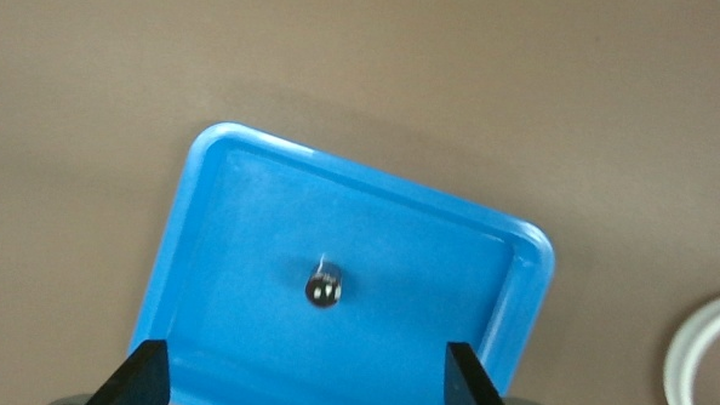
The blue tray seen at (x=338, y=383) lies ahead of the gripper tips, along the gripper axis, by 27.3 centimeters.
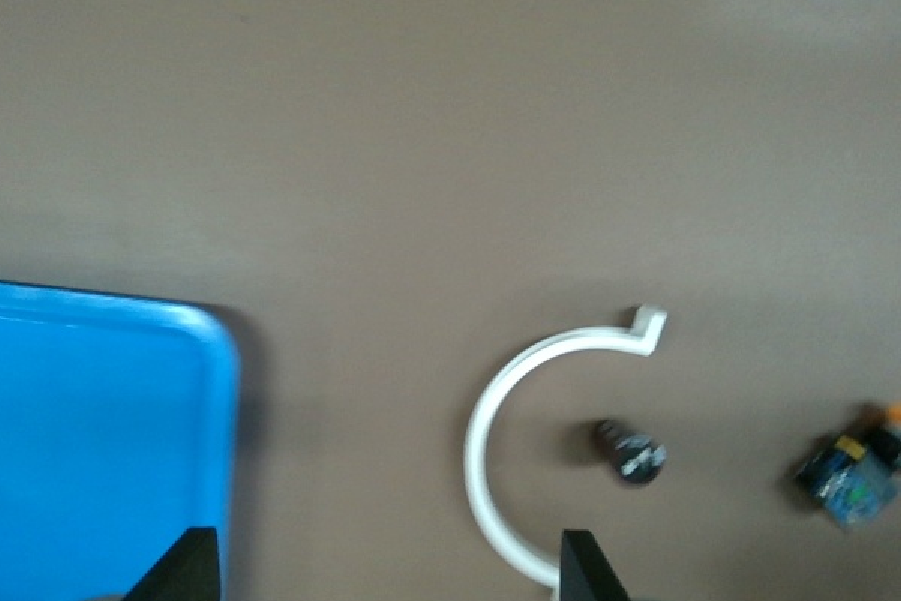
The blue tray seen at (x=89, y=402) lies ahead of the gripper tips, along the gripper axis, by 21.2 centimeters.
